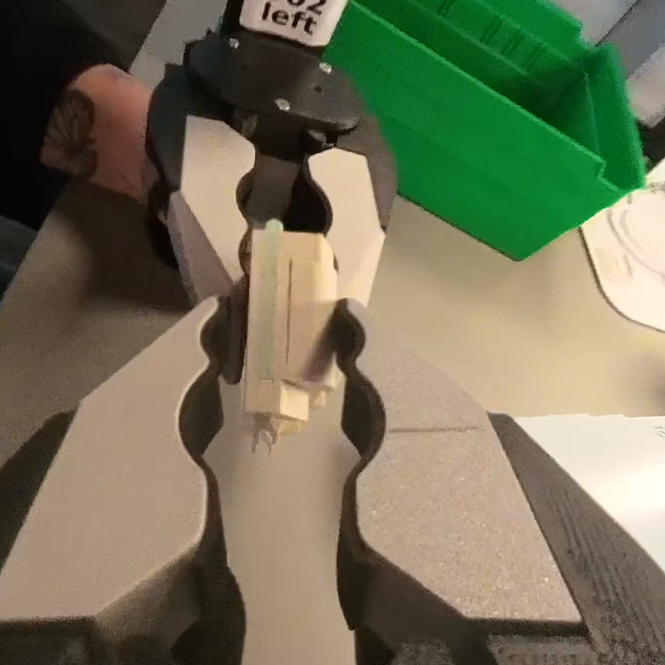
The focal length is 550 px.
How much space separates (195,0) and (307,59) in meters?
0.27

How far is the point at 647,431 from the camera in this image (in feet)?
1.07

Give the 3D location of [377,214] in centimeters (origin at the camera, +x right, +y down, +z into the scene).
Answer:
(1.5, -4.1, 19.9)

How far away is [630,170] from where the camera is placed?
40.1 centimetres

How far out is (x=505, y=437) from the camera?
92 mm

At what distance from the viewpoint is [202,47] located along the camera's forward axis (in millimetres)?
217

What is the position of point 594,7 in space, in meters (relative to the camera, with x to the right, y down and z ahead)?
(1.139, -1.432, 2.617)

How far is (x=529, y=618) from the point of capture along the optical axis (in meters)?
0.07

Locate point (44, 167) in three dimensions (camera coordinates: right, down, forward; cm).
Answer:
(-16.2, -9.1, 29.8)

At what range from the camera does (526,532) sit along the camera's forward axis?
0.247 ft

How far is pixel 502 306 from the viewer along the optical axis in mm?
421

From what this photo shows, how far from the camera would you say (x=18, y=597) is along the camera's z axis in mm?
62

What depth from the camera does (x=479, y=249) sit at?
0.45 meters
